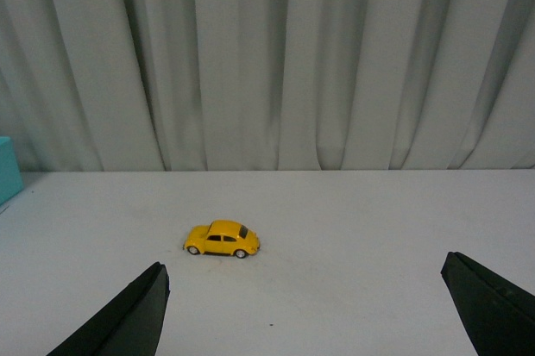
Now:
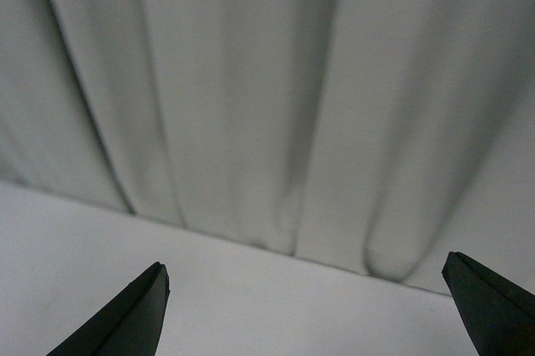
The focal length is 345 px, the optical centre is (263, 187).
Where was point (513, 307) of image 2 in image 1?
on the gripper
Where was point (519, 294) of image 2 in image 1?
on the gripper
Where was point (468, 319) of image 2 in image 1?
on the gripper
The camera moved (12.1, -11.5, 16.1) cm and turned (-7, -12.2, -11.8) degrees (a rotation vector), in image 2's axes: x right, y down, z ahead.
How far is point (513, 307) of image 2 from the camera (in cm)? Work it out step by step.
Same point in image 1: it moves with the camera, so can't triangulate
Depth by eye ≈ 7.3 cm
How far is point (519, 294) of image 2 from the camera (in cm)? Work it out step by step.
Same point in image 1: it moves with the camera, so can't triangulate
Depth by eye ≈ 7.6 cm
